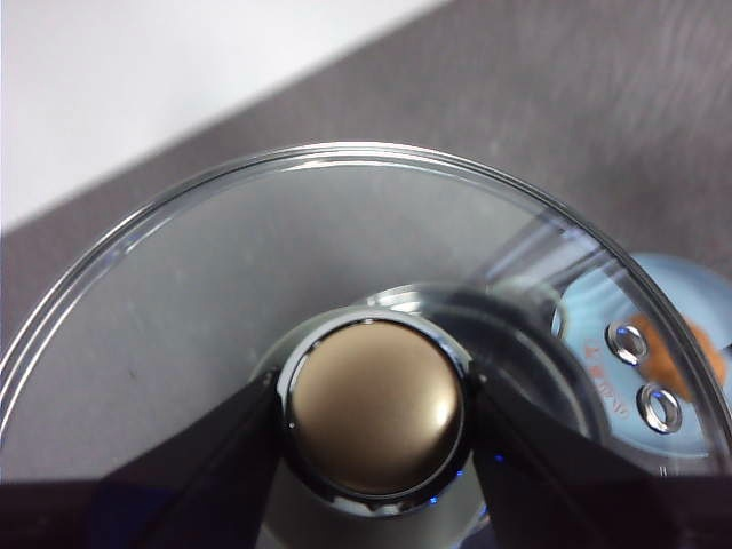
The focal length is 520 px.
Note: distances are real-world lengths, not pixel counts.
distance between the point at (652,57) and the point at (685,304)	14.7 inches.
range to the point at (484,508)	5.1 inches.
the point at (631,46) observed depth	28.5 inches.
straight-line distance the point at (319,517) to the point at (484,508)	1.6 inches.
